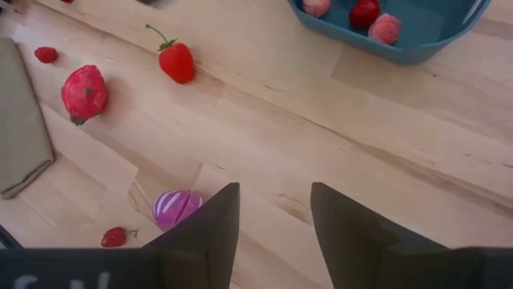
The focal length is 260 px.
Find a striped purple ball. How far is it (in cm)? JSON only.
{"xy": [177, 203], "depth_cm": 25.3}
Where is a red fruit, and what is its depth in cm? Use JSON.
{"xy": [175, 57], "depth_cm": 28.4}
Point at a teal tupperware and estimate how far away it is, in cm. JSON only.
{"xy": [437, 20], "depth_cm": 22.8}
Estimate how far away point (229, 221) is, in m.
0.08
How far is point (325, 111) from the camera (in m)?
0.26
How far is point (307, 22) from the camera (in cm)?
25.1
